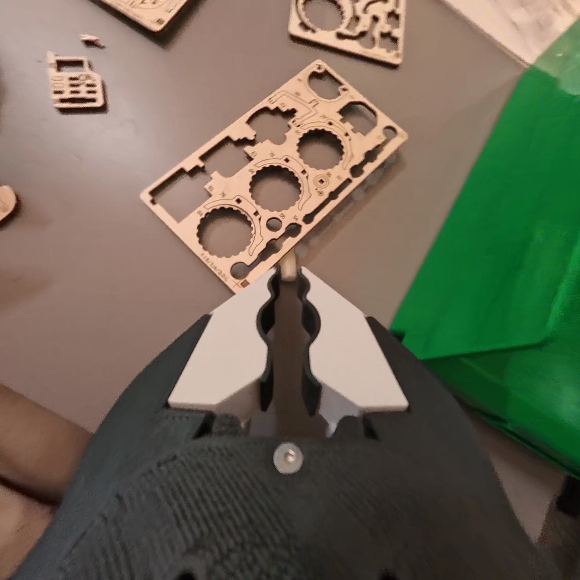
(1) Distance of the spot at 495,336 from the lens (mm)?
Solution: Approx. 84 mm
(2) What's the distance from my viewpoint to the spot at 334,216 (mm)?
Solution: Approx. 173 mm
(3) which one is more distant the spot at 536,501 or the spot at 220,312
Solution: The spot at 536,501
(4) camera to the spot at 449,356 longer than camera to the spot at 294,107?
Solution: Nope
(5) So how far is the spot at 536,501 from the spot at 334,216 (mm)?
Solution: Approx. 247 mm
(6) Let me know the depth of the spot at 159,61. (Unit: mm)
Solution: Approx. 165 mm
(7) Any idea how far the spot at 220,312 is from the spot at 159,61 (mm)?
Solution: Approx. 188 mm
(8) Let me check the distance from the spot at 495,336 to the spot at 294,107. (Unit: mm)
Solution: Approx. 185 mm
